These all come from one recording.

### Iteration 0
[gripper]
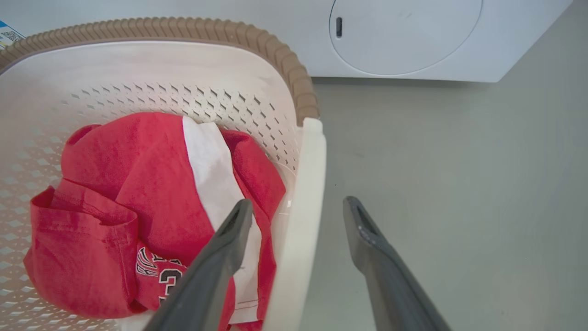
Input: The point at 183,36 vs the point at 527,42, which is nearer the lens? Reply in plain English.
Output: In the depth comparison of the point at 183,36 and the point at 527,42, the closer one is the point at 183,36.
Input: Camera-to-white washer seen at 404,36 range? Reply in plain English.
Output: In this image, the depth of the white washer seen at 404,36 is roughly 7.8 in.

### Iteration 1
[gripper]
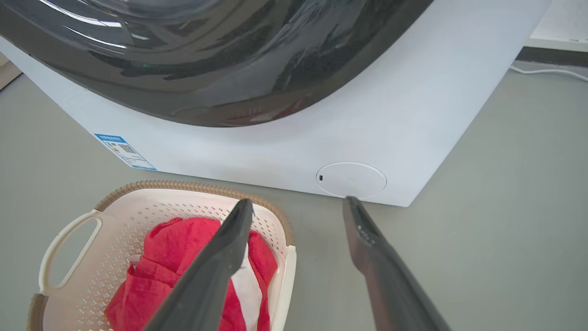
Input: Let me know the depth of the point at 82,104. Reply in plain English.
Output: The point at 82,104 is at a depth of 13.1 in.
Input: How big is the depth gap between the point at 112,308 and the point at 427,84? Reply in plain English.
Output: Along the optical axis, the point at 112,308 lies beyond the point at 427,84 by 4.1 in.

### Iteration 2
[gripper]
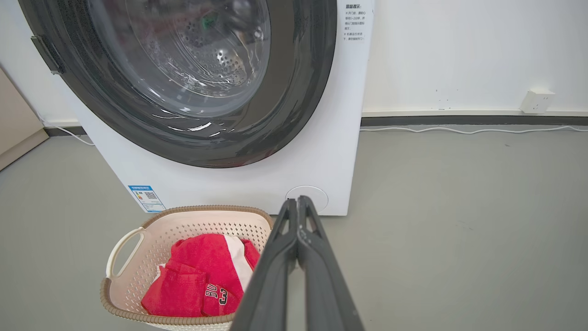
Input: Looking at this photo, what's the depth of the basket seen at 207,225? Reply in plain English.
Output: Seen from the camera, the basket seen at 207,225 lies at a depth of 20.8 in.
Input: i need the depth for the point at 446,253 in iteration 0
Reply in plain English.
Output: Along the camera's viewing axis, the point at 446,253 in iteration 0 is 7.9 in out.
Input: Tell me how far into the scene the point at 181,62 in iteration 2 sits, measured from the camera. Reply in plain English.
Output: The camera is separated from the point at 181,62 in iteration 2 by 15.2 in.
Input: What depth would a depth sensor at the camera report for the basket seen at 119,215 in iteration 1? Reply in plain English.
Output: The distance between the camera and the basket seen at 119,215 in iteration 1 comes out to 13.6 in.
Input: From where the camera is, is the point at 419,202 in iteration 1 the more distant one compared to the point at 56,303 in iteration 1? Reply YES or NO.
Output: YES
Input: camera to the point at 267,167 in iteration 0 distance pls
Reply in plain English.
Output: The distance between the lens and the point at 267,167 in iteration 0 is 8.2 in.
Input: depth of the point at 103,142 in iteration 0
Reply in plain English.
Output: Judging by eye, the point at 103,142 in iteration 0 is 7.7 in from the camera.
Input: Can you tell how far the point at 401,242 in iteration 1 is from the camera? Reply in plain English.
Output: Measured from the camera, the point at 401,242 in iteration 1 is 14.8 in away.
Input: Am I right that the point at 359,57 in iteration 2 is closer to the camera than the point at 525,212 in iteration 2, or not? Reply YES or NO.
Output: YES
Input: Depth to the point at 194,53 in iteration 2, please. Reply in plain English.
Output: Seen from the camera, the point at 194,53 in iteration 2 lies at a depth of 14.7 in.
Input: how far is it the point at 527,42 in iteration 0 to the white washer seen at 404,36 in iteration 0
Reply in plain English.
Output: Measured point to point, the point at 527,42 in iteration 0 and the white washer seen at 404,36 in iteration 0 are 3.8 in apart.
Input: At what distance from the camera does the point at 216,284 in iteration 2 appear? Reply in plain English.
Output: From the lens, the point at 216,284 in iteration 2 is about 17.6 in away.
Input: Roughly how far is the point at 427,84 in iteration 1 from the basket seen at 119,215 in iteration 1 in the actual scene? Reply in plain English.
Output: The basket seen at 119,215 in iteration 1 lies at a distance from the point at 427,84 in iteration 1 of about 17.5 in.
